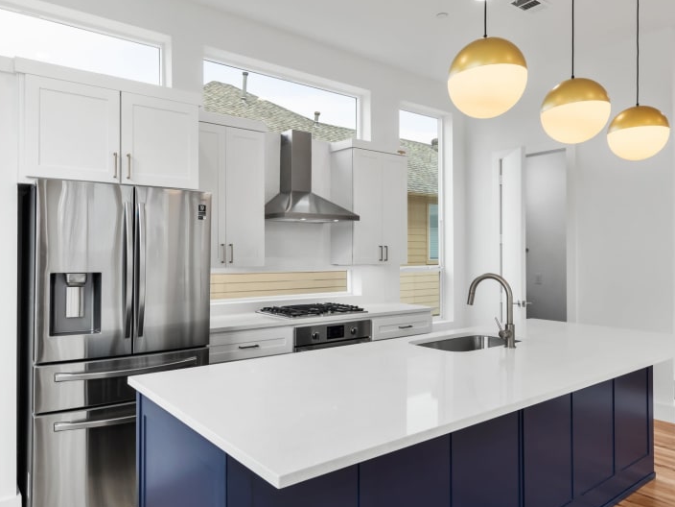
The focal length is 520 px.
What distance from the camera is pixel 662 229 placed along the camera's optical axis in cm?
441

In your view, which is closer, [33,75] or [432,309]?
[33,75]

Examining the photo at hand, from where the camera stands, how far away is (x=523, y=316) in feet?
15.4

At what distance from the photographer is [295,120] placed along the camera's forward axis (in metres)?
4.46

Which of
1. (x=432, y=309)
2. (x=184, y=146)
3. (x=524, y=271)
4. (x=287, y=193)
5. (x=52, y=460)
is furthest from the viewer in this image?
(x=432, y=309)

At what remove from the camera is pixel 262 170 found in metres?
3.74

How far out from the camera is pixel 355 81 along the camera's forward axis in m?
4.71

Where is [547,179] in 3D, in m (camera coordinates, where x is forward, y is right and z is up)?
(5.09, 1.97, 0.70)

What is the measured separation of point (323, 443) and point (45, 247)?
1.79 meters

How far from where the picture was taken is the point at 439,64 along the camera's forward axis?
5.02m

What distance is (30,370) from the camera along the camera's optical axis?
8.00 feet

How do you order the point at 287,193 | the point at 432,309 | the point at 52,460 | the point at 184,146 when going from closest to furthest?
the point at 52,460
the point at 184,146
the point at 287,193
the point at 432,309

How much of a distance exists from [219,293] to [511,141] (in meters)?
3.36

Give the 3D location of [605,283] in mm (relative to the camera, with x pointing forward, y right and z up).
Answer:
(4736, 2312, -259)

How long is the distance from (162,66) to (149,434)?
266 cm

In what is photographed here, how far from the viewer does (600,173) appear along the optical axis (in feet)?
15.6

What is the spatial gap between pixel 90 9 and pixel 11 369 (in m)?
2.20

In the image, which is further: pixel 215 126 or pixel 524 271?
pixel 524 271

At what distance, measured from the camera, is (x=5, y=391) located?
2.51 meters

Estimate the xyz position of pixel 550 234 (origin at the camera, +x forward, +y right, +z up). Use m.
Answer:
(5.04, 1.97, 0.18)

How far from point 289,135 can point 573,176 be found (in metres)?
2.68

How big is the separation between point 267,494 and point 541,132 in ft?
15.5

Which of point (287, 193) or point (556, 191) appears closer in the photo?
point (287, 193)
